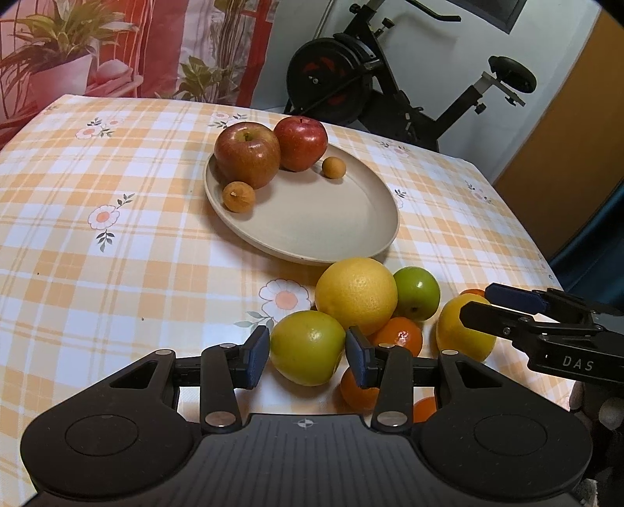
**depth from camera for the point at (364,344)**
around 12.2 cm

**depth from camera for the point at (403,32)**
around 105.6 cm

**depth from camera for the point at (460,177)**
around 48.8 cm

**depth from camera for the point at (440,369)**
around 8.6 cm

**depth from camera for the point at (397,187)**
around 37.7 cm

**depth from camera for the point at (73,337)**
around 14.8 cm

